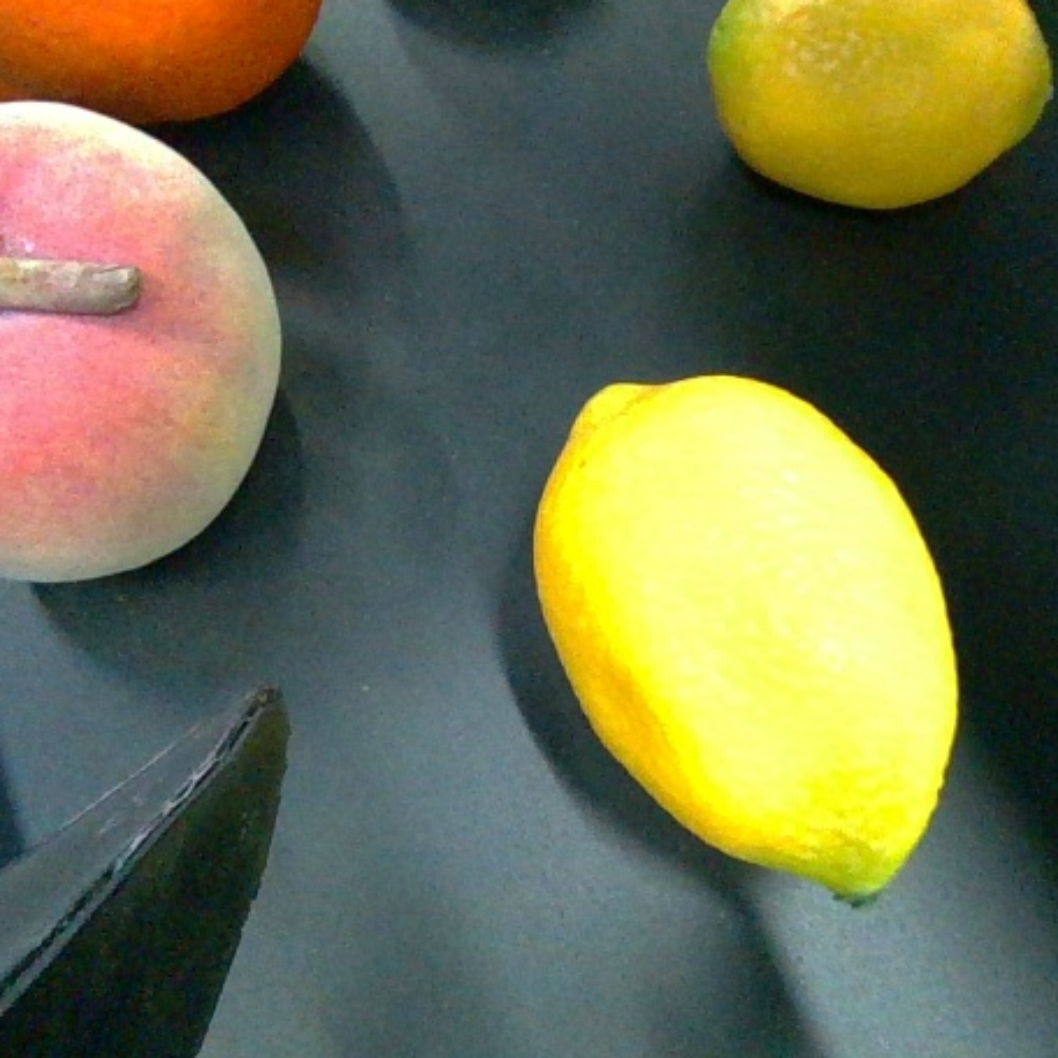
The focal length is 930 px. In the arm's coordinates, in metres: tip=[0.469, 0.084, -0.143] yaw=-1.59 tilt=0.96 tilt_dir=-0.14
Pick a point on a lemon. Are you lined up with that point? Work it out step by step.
Lemon: at (743, 604)
Where the gripper would land, going straight down: (558, 806)
Error right in the image ≈ 0.019 m
Error up in the image ≈ 0.022 m
Image right, in the arm's axes = (cos(yaw), sin(yaw)) = (cos(-1.59), sin(-1.59)) = (-0.019, -1.000)
Image up, in the arm's axes = (-sin(yaw), cos(yaw)) = (1.000, -0.019)
Move = error right · image right + error up · image up = 0.019 · (-0.019, -1.000) + 0.022 · (1.000, -0.019) = (0.022, -0.019) m
New position = tip + move = (0.469, 0.084) + (0.022, -0.019) = (0.491, 0.065) m
Distance to move = √(0.022² + (-0.019)²) = 0.029 m
Lined up (within 0.02 m)? 0.029 ≥ 0.02, so no
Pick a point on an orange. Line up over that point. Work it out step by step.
Orange: at (124, 31)
Where the gripper would land, going straight down: (558, 806)
Error right in the image ≈ -0.097 m
Error up in the image ≈ 0.136 m
Image right, in the arm's axes = (cos(yaw), sin(yaw)) = (cos(-1.59), sin(-1.59)) = (-0.019, -1.000)
Image up, in the arm's axes = (-sin(yaw), cos(yaw)) = (1.000, -0.019)
Move = error right · image right + error up · image up = -0.097 · (-0.019, -1.000) + 0.136 · (1.000, -0.019) = (0.138, 0.094) m
New position = tip + move = (0.469, 0.084) + (0.138, 0.094) = (0.607, 0.178) m
Distance to move = √(0.138² + 0.094²) = 0.167 m
Lined up before the move (within 0.02 m)? 0.167 ≥ 0.02, so no
